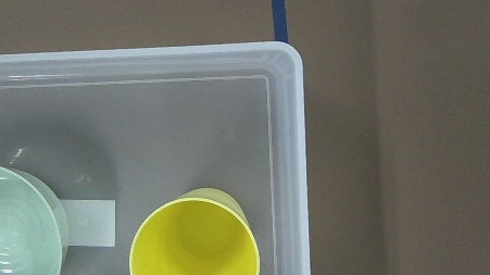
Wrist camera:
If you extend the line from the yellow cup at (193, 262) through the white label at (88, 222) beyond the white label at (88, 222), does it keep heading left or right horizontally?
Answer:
Left.
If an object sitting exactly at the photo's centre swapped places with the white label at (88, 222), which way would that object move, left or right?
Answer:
Left.
